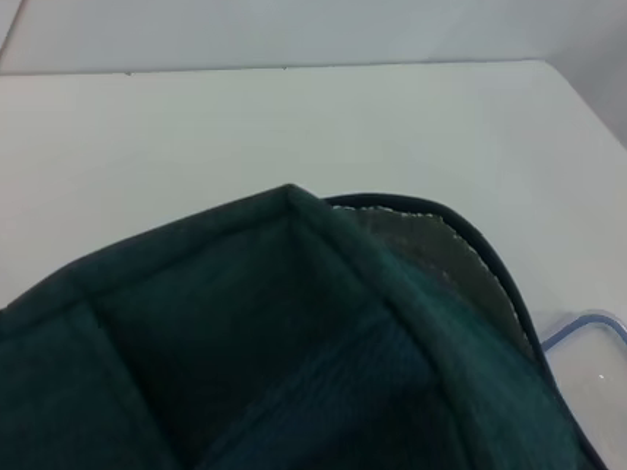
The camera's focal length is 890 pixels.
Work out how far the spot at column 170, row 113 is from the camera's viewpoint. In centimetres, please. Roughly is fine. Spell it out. Fifty-two centimetres
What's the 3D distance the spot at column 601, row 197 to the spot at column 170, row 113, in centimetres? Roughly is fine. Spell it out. Forty-two centimetres
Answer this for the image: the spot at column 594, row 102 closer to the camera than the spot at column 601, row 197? No
